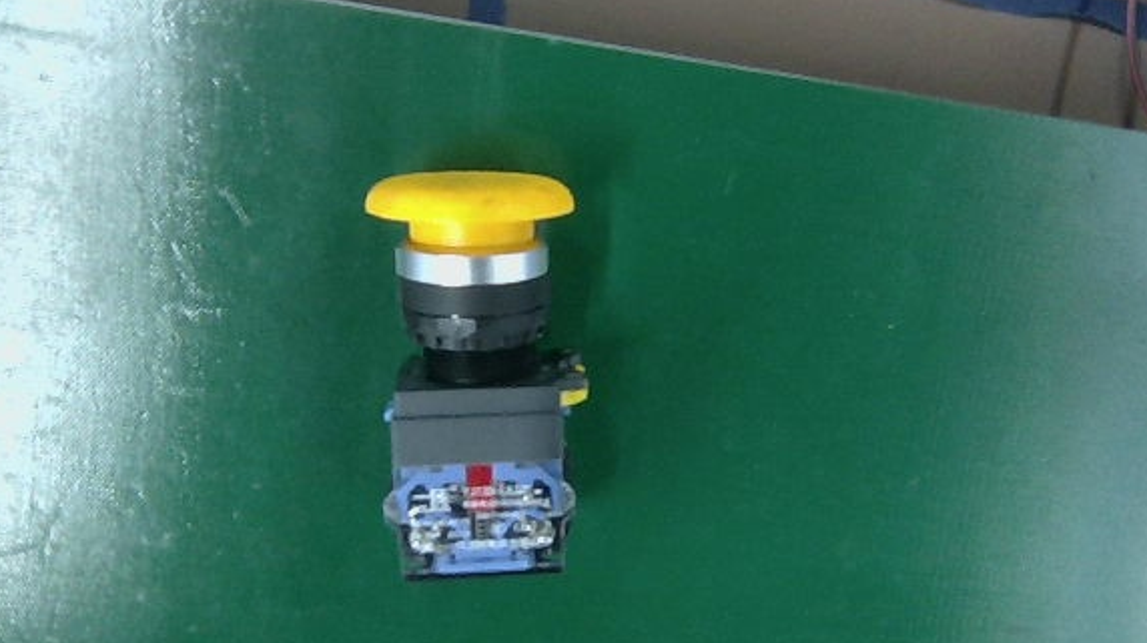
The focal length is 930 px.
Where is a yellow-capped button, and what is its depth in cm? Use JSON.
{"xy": [458, 211], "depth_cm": 16.9}
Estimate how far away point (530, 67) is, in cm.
19.1
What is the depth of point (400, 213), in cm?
17.3
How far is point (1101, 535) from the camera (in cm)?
22.6
